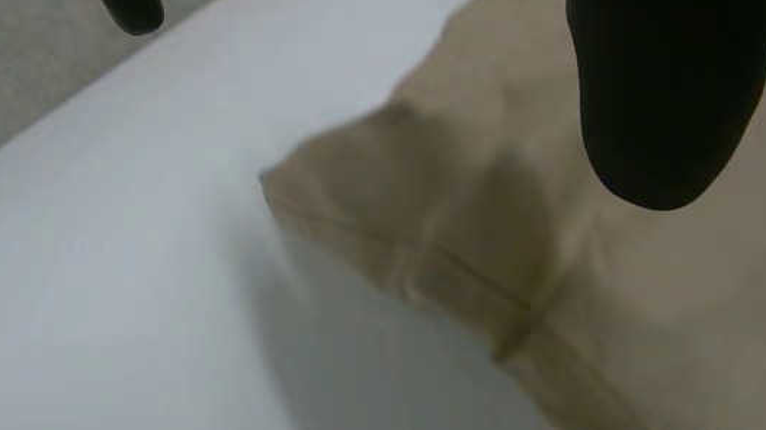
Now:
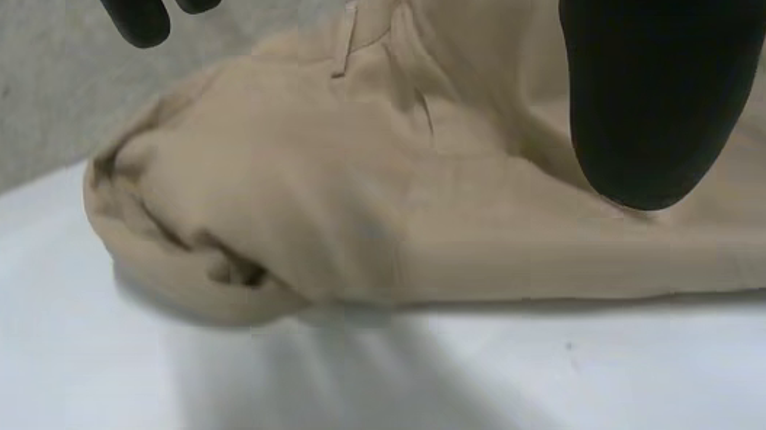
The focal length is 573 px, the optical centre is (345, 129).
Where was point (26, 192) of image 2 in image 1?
[173, 38]
